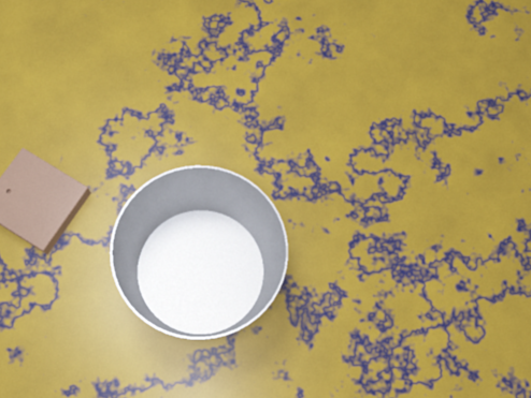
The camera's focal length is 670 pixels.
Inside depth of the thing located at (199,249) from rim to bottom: 9.7 cm
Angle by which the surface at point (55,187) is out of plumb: 90°
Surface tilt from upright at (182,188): 7°
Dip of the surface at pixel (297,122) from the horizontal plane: 0°
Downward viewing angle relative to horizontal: 73°
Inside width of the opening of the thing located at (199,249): 14.7 cm
